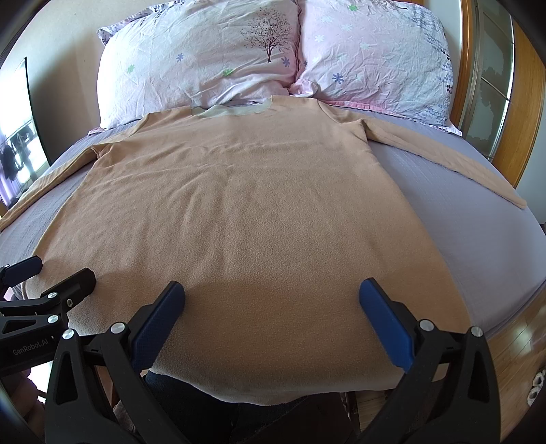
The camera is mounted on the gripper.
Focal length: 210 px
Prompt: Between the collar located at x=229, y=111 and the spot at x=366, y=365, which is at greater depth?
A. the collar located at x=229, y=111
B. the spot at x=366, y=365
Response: A.

